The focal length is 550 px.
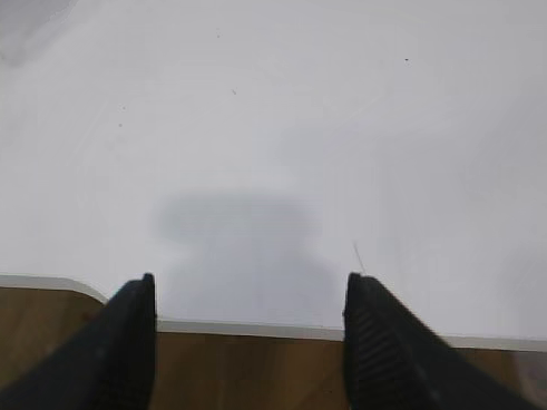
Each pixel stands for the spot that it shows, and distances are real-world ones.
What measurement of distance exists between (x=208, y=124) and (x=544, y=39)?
314 mm

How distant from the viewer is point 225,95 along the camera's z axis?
0.44 meters

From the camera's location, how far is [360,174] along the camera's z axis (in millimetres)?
401

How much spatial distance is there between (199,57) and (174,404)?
809 millimetres

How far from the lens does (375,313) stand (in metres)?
0.10

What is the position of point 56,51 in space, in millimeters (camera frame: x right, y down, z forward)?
(-184, -130, 458)

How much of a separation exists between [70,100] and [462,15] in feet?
1.18

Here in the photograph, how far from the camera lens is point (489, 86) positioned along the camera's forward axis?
462 mm

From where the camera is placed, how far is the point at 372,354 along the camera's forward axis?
0.10 m

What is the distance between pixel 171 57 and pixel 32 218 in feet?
0.60

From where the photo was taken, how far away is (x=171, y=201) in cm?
37.7

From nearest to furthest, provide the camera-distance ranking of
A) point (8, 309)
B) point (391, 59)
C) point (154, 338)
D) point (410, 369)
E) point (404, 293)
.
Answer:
point (410, 369), point (154, 338), point (404, 293), point (391, 59), point (8, 309)

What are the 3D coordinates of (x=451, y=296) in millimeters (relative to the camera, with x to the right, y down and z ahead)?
(112, 58, 349)

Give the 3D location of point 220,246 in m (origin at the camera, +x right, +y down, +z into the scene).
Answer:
(-0.035, 0.028, 0.359)

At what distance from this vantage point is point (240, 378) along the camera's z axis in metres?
1.11

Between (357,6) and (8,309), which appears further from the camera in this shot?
(8,309)

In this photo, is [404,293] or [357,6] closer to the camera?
[404,293]

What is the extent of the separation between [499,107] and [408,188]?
12.0 cm

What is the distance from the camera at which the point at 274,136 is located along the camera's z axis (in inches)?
16.41

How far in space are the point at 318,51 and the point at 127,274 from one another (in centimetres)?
25.8

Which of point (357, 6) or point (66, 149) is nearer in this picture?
point (66, 149)

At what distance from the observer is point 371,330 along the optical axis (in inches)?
3.91

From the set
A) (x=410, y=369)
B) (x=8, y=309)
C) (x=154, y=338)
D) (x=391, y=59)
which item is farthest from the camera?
(x=8, y=309)
